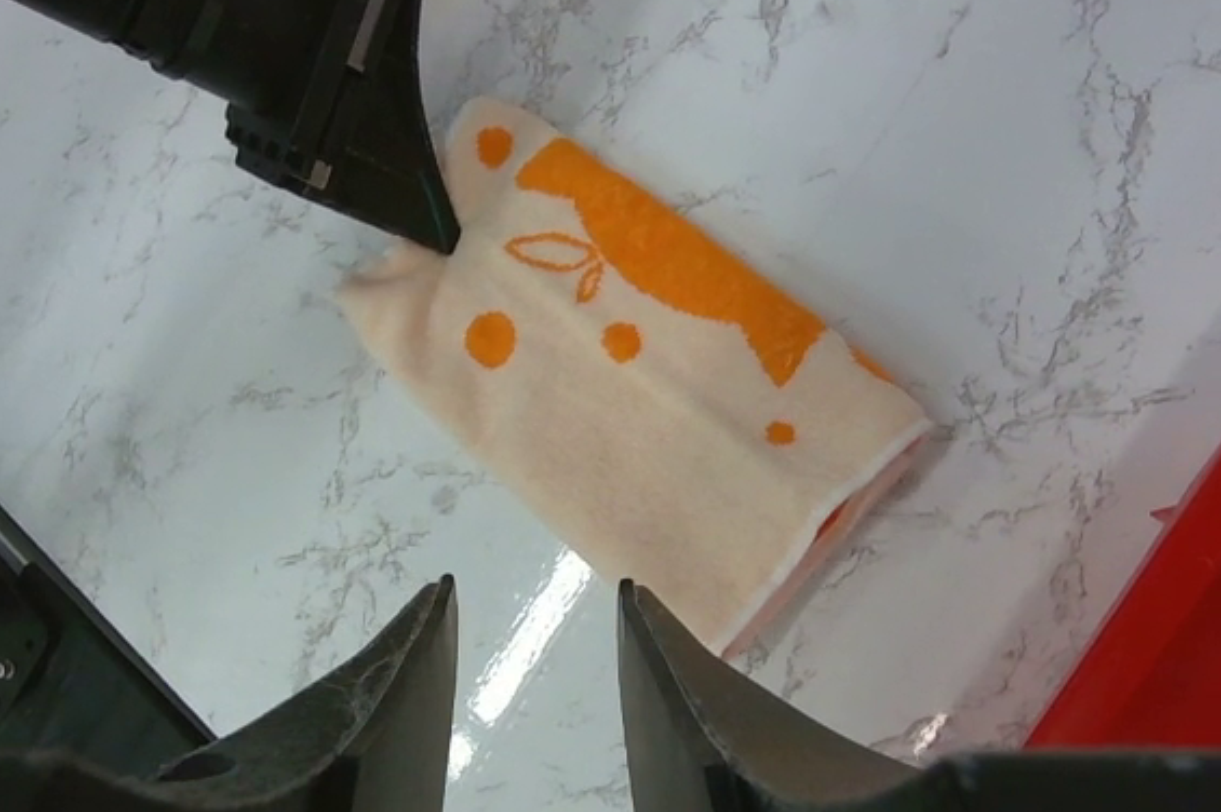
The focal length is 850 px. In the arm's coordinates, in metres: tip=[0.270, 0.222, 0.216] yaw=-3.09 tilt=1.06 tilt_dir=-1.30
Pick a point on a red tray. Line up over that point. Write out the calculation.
Red tray: pixel (1150, 705)
Spot straight below the gripper: (718, 611)
Gap right in the picture: about 0.140 m
Gap up in the picture: about -0.032 m
Picture right, in the arm's axes = (cos(yaw), sin(yaw)) = (cos(-3.09), sin(-3.09)) = (-0.999, -0.052)
Picture up, in the arm's axes = (-sin(yaw), cos(yaw)) = (0.052, -0.999)
Move = gap right * picture right + gap up * picture up = 0.140 * (-0.999, -0.052) + (-0.032) * (0.052, -0.999) = (-0.142, 0.025) m
Target = tip + move = (0.270, 0.222) + (-0.142, 0.025) = (0.128, 0.247) m
Distance to move = sqrt((-0.142)^2 + 0.025^2) = 0.144 m
Already lined up (within 0.02 m)? 0.144 >= 0.02, so no
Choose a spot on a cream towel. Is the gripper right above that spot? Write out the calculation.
Cream towel: pixel (686, 424)
Spot straight below the gripper: (718, 611)
Gap right in the picture: about -0.009 m
Gap up in the picture: about 0.073 m
Picture right, in the arm's axes = (cos(yaw), sin(yaw)) = (cos(-3.09), sin(-3.09)) = (-0.999, -0.052)
Picture up, in the arm's axes = (-sin(yaw), cos(yaw)) = (0.052, -0.999)
Move = gap right * picture right + gap up * picture up = -0.009 * (-0.999, -0.052) + 0.073 * (0.052, -0.999) = (0.013, -0.072) m
Target = tip + move = (0.270, 0.222) + (0.013, -0.072) = (0.283, 0.150) m
Distance to move = sqrt(0.013^2 + (-0.072)^2) = 0.073 m
Lined up (within 0.02 m)? 0.073 >= 0.02, so no
